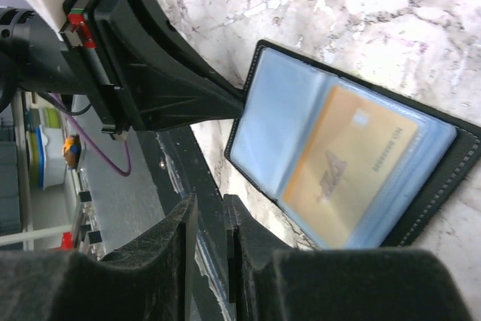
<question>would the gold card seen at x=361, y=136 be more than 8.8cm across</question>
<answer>no</answer>
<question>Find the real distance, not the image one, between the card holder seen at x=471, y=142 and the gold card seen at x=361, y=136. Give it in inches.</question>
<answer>1.9in</answer>
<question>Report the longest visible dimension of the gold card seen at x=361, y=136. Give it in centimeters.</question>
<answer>8.5cm</answer>
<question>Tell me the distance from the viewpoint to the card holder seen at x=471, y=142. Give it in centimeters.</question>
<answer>12.2cm</answer>
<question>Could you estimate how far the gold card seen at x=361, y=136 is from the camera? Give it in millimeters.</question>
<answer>158mm</answer>
